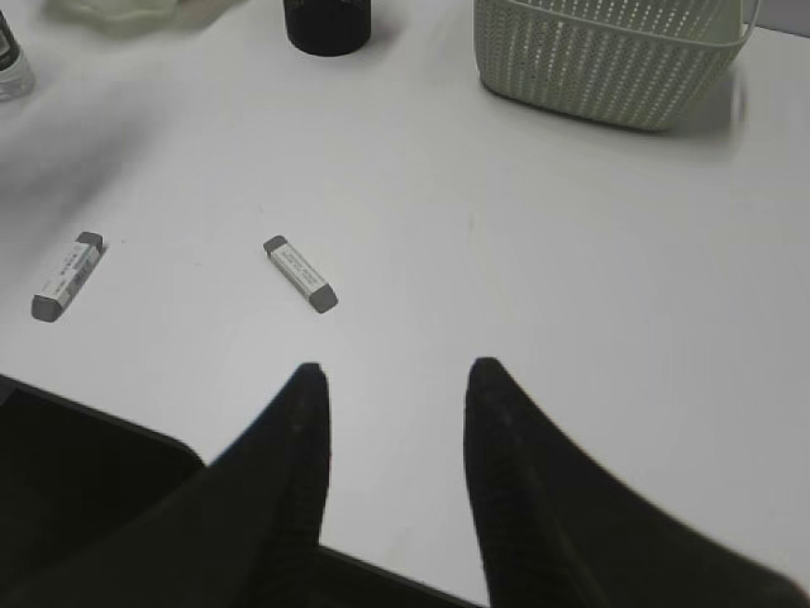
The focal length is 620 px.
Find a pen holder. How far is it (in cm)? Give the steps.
Location: (325, 22)
Edge pixels: (286, 28), (370, 28)
Size in pixels = 370 - 286 = 84 px
True size: about 7.1 cm
Depth = focal length * true size / size in pixels = 620 * 7.1 / 84 = 52.4 cm
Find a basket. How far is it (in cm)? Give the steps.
Location: (609, 52)
Edge pixels: (477, 66), (728, 66)
Size in pixels = 728 - 477 = 251 px
True size: about 17.9 cm
Depth = focal length * true size / size in pixels = 620 * 17.9 / 251 = 44.2 cm
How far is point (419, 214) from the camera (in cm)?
43.0
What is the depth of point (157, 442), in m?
0.333
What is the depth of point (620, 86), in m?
0.457
